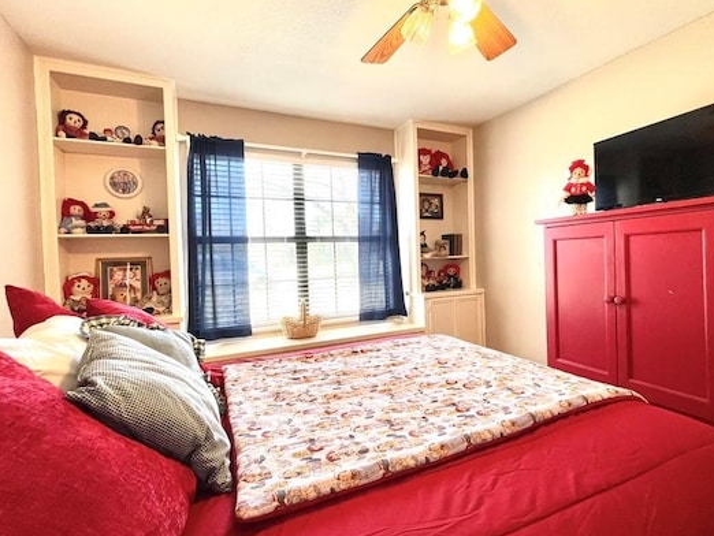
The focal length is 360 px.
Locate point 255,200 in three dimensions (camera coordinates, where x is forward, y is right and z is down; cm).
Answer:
(318, -86, -59)

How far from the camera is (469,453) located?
3.26 ft

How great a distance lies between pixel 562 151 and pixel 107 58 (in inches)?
125

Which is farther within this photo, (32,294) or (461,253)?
(461,253)

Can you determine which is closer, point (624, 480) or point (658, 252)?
point (624, 480)

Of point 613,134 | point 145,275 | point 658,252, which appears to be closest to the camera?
point 658,252

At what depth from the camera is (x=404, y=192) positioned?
351cm

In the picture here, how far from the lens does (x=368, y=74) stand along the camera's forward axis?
8.11 feet

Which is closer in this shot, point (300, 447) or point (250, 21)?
point (300, 447)

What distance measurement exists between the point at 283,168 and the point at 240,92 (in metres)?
0.69

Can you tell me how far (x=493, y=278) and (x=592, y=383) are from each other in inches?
85.5

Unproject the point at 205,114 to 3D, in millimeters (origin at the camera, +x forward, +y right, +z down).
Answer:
(3004, -1204, -1249)

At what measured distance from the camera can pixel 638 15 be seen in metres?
1.82

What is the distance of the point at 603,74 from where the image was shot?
2.35 metres

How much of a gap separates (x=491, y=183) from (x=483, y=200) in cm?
19

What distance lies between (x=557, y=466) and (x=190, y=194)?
2886mm

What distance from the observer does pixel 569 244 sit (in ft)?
7.19

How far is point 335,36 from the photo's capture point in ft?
6.74

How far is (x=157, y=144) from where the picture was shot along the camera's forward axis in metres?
2.62

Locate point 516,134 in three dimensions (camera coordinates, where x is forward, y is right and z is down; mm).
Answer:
(3076, 1422, -1183)

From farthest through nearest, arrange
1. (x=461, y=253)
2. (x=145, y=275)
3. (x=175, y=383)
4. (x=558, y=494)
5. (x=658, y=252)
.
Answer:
1. (x=461, y=253)
2. (x=145, y=275)
3. (x=658, y=252)
4. (x=175, y=383)
5. (x=558, y=494)

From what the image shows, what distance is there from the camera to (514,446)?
3.29 ft

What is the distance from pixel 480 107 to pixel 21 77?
3101mm
